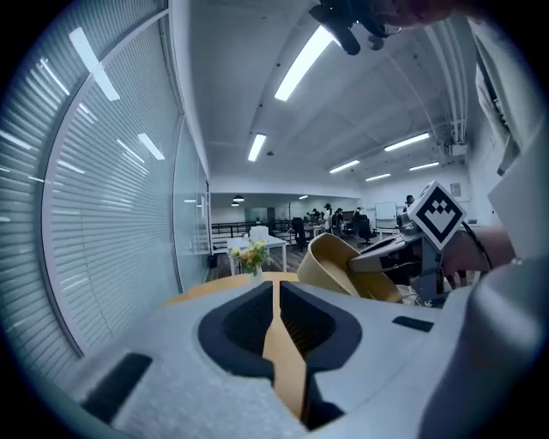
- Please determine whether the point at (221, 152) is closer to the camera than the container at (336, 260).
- no
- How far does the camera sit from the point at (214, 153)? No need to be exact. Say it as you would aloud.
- twelve feet
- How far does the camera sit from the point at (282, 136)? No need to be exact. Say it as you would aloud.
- twelve feet
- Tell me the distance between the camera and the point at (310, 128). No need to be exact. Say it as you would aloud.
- ten feet
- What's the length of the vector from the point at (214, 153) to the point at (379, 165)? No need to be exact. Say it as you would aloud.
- twenty-three feet
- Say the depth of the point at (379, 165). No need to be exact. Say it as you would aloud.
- sixteen feet
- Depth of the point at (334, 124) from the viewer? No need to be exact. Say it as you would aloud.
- ten feet
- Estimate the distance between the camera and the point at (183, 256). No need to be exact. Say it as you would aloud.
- four feet
